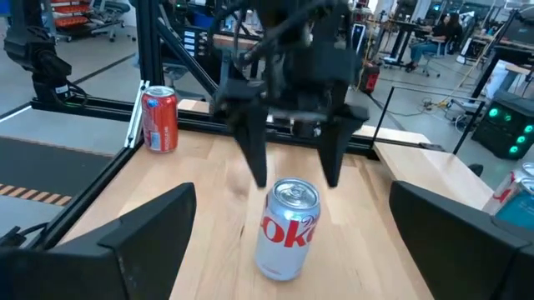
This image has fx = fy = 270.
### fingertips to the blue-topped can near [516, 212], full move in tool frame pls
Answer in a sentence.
The fingertips need to go 252 millimetres to the right, 107 millimetres down and 147 millimetres forward.

